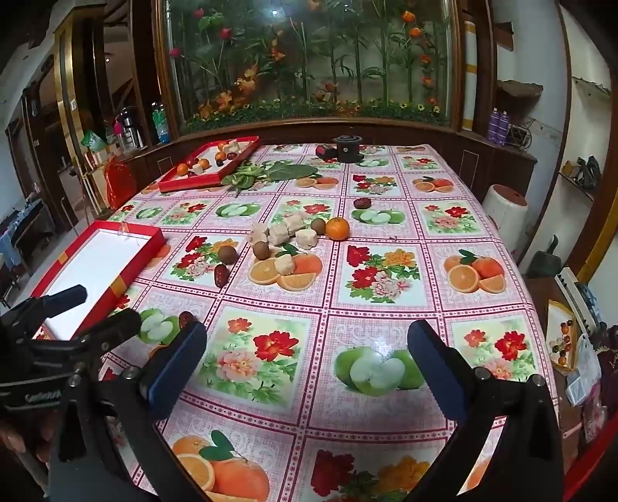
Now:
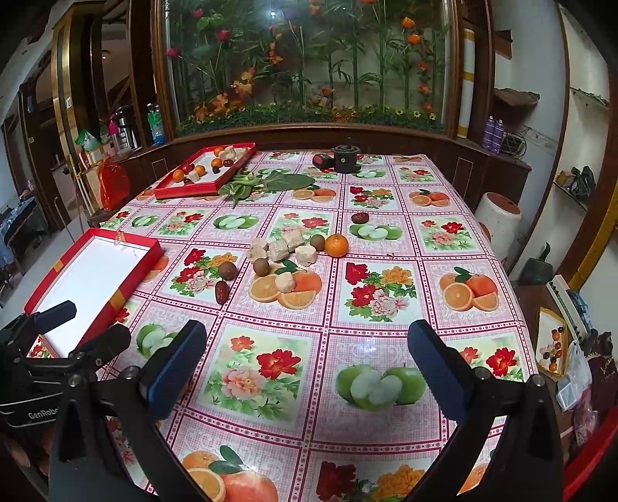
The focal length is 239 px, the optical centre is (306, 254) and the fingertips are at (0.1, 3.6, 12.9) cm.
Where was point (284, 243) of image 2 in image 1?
[285, 226]
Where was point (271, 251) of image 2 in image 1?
[272, 236]
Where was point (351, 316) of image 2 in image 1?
[352, 297]
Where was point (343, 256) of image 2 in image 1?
[344, 239]
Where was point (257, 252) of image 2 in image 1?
[257, 236]
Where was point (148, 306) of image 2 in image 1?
[148, 291]
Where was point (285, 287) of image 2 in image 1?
[284, 269]
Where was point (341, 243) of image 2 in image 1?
[341, 225]
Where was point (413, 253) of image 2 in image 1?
[416, 236]
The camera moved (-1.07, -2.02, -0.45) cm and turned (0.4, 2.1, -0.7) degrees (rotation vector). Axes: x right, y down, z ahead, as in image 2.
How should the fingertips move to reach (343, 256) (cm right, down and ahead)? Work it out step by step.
In image 1: (344, 239)
Lens distortion: small
Without the rotation = (344, 239) rotated by (-0.4, -2.1, 0.7) degrees = (335, 241)
Disparity in y = 241 - 256 = -15 px
Pixels from centre = 241 - 254 = -13 px
Depth = (focal length * move down - pixels from centre * move ahead) / disparity = (239 * (-2.02) - (-13) * (-0.45)) / (-15) = (-482.78 - 5.85) / (-15) = -488.63 / (-15) = 32.6 cm
Right of the camera = (x - centre x) * depth / focal length = (343 - 306) * 32.6 / 239 = 5.0 cm
Down from the camera = (y - centre y) * depth / focal length = (256 - 254) * 32.6 / 239 = 0.3 cm
Offset = (right, down, depth) - fingertips = (5.0, 0.3, 32.6) - (0.1, 3.6, 12.9) = (4.9, -3.3, 19.7) cm
If I closed now, would that point be between the fingertips? no
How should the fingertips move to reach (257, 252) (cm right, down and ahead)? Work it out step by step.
In image 1: (257, 236)
Lens distortion: small
Without the rotation = (257, 236) rotated by (-0.4, -2.1, 0.7) degrees = (248, 237)
Disparity in y = 237 - 252 = -15 px
Pixels from centre = 237 - 254 = -17 px
Depth = (focal length * move down - pixels from centre * move ahead) / disparity = (239 * (-2.02) - (-17) * (-0.45)) / (-15) = (-482.78 - 7.65) / (-15) = -490.43 / (-15) = 32.7 cm
Right of the camera = (x - centre x) * depth / focal length = (257 - 306) * 32.7 / 239 = -6.7 cm
Down from the camera = (y - centre y) * depth / focal length = (252 - 254) * 32.7 / 239 = -0.3 cm
Offset = (right, down, depth) - fingertips = (-6.7, -0.3, 32.7) - (0.1, 3.6, 12.9) = (-6.8, -3.9, 19.8) cm
If I closed now, would that point be between the fingertips? no
